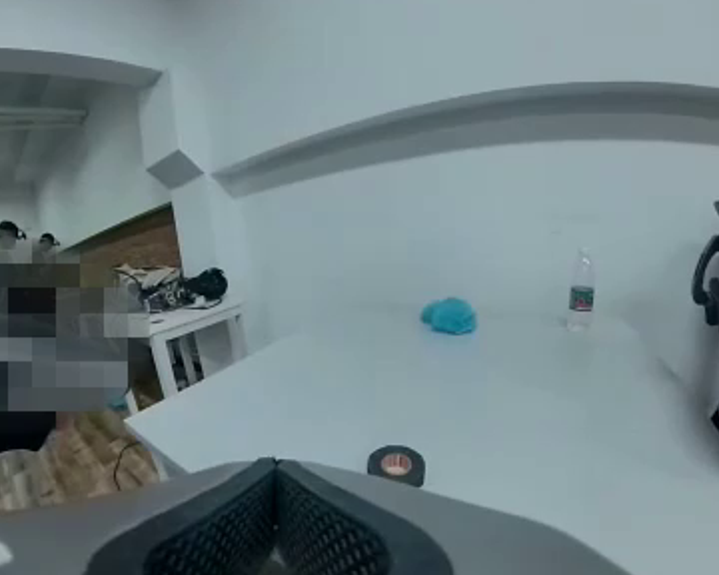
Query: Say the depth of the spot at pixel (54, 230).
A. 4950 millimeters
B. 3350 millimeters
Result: B
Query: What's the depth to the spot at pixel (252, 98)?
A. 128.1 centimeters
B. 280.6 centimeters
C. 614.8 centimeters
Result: A
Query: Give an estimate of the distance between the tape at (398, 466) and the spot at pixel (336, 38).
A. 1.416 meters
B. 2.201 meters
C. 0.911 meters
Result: A
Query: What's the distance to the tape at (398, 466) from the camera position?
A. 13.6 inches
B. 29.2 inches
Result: A
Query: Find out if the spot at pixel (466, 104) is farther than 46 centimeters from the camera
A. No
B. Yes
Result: B
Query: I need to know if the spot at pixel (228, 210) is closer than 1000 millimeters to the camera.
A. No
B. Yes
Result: A
